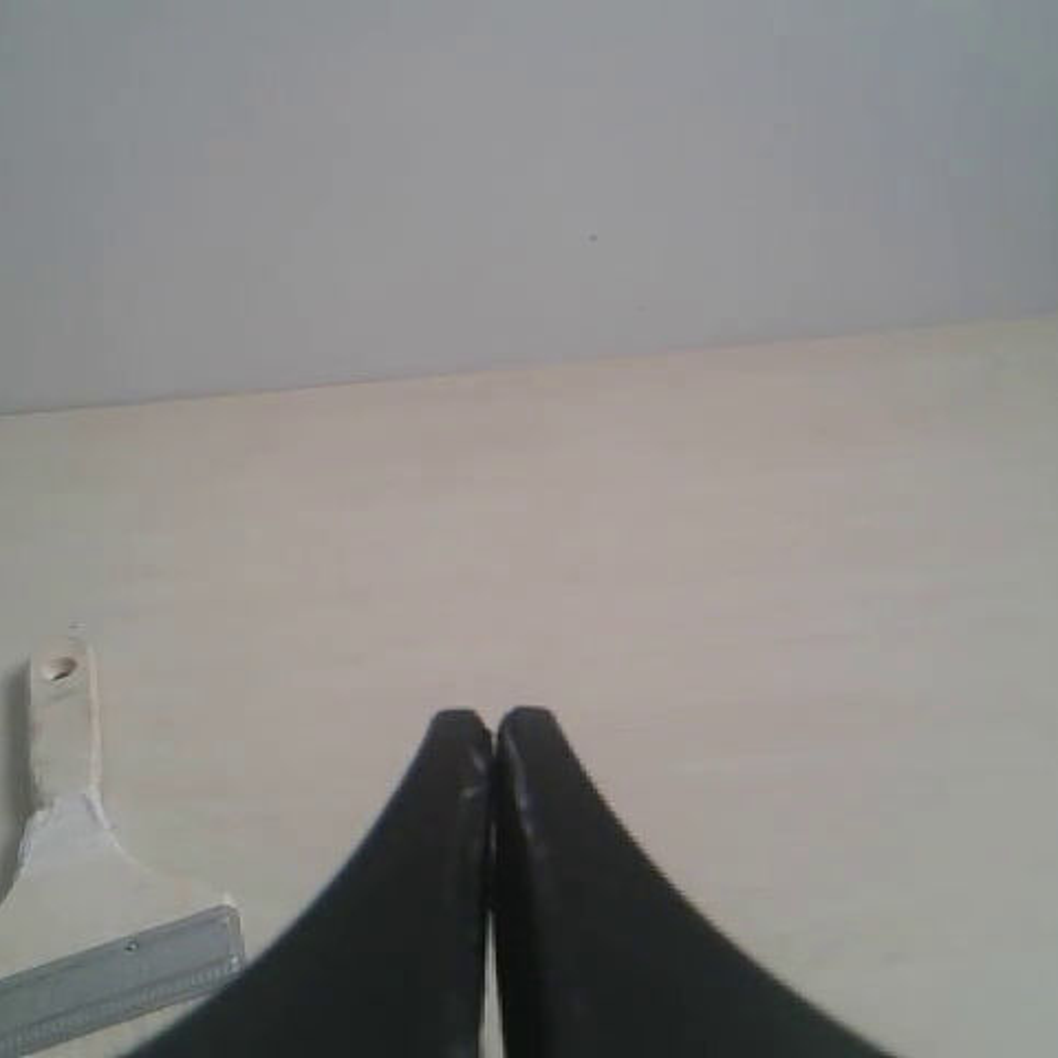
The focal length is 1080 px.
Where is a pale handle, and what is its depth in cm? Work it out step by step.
Position in the image: (62, 671)
Edge pixels: (29, 721), (98, 721)
Span in pixels = 98 - 29 = 69 px
Physical span: about 2.7 cm
Distance from the camera = focal length * physical span / span in pixels = 1080 * 2.7 / 69 = 42.3 cm
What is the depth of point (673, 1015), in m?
0.065
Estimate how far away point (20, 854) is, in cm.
35.9
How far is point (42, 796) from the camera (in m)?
0.382
